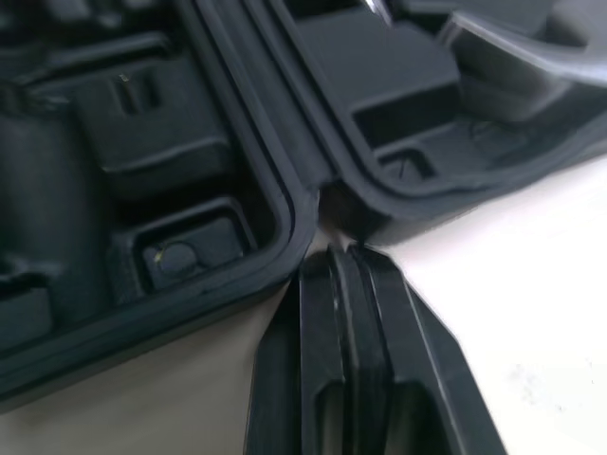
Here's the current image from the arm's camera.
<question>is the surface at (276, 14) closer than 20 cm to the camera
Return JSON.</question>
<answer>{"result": true}</answer>
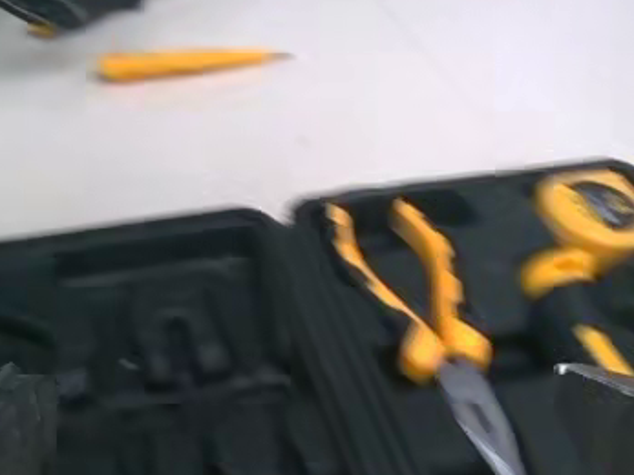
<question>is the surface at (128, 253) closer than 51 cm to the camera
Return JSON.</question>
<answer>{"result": true}</answer>
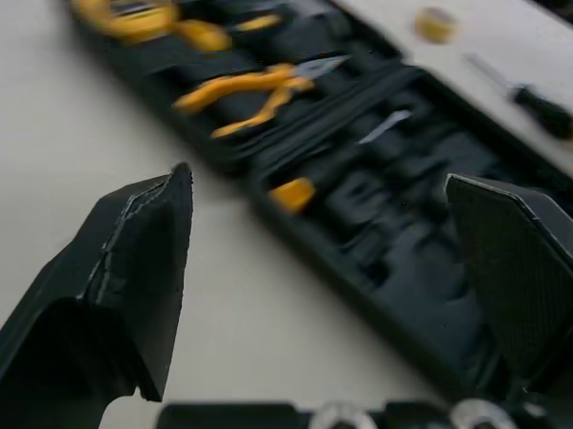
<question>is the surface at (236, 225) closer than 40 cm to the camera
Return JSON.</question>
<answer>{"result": true}</answer>
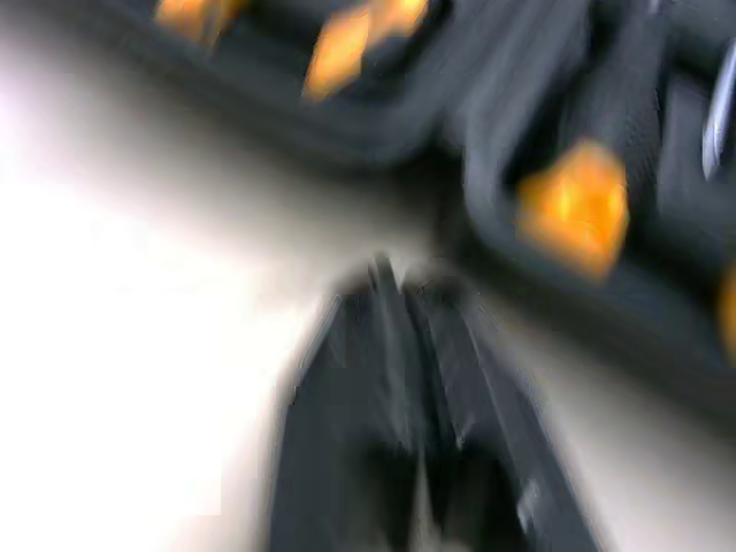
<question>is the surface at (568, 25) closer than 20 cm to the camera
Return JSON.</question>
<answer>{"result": true}</answer>
